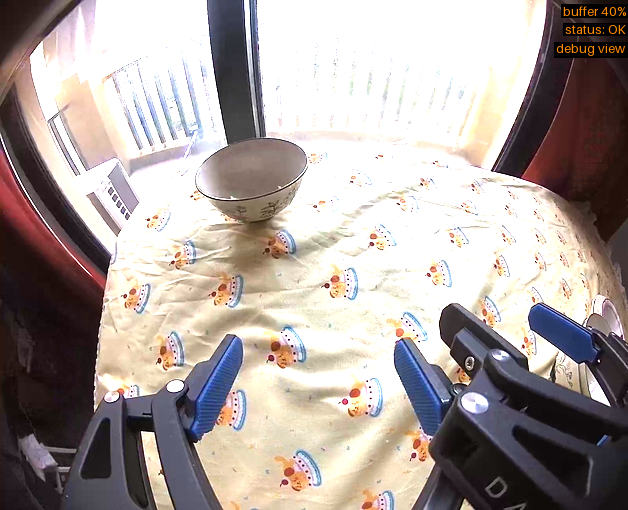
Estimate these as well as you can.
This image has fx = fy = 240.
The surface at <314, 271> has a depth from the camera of 9.9 inches.
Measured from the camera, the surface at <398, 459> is 6.1 inches away.
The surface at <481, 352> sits 2.6 inches from the camera.
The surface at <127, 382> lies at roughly 6.7 inches from the camera.
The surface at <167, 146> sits 65.3 inches from the camera.
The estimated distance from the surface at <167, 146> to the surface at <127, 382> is 89.5 inches.
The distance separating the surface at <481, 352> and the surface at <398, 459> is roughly 6.3 inches.
